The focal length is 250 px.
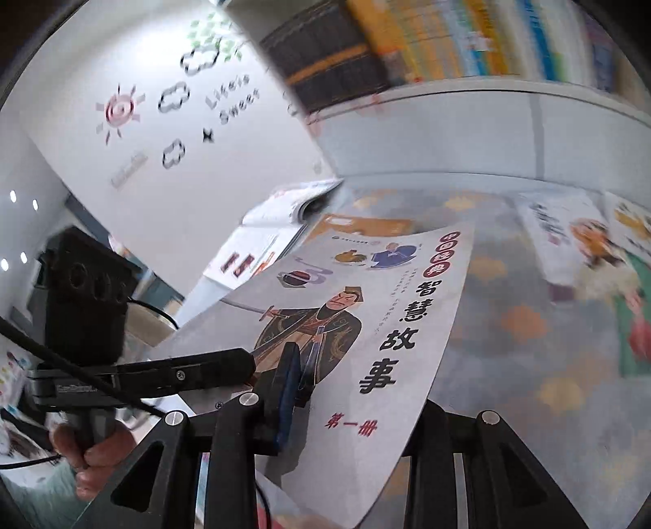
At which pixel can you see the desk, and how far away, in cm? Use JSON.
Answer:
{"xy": [529, 366], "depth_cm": 17.8}

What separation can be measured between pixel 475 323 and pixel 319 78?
0.517 metres

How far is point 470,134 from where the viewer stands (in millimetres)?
327

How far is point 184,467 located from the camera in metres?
0.046

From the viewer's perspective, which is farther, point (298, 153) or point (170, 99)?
point (298, 153)

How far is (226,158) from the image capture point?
136.0 centimetres

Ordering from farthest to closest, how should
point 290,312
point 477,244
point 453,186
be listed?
point 453,186 → point 477,244 → point 290,312

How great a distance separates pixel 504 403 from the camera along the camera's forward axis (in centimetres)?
17.4

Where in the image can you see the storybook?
[366,326]

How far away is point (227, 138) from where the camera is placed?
52.19 inches

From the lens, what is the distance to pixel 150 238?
1.169 metres

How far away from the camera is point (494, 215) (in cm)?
29.2

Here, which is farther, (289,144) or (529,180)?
(289,144)

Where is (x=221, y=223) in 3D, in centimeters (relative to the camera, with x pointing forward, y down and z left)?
(144.9, -39.5, 66.7)

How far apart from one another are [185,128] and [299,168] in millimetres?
917

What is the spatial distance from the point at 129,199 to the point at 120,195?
0.217ft

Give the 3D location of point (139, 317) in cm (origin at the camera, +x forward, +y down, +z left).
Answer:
(42.1, 6.7, 39.9)

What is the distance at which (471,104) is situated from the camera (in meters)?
0.276

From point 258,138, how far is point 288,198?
122.2 cm
